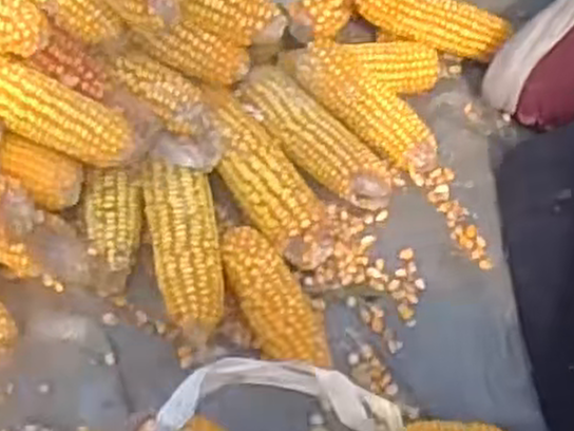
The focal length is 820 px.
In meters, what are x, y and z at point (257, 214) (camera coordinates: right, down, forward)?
(-0.021, -0.001, 0.632)

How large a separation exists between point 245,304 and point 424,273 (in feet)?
0.462

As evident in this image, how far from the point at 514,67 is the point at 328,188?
185 millimetres

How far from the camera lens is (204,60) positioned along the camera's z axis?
661mm

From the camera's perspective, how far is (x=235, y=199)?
2.150 feet

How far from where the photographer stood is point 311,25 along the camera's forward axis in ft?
2.291

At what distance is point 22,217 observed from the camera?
0.589 m

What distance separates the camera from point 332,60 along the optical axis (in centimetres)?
65.5

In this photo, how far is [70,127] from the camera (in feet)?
1.953

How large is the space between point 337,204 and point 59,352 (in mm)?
234

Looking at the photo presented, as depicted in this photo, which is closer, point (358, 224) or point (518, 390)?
point (518, 390)

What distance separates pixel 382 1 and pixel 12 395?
0.413m

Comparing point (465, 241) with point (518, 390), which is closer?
point (518, 390)

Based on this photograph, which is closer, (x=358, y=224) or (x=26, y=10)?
(x=26, y=10)

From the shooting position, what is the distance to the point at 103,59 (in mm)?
645

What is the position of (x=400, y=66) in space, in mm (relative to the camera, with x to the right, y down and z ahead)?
(98, -129, 702)

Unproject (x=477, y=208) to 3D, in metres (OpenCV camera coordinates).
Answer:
(0.158, -0.006, 0.670)

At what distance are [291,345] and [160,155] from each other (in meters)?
0.184

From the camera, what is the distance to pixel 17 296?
63.1 centimetres

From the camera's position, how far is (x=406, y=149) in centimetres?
67.2

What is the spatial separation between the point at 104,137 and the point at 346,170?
0.595 feet
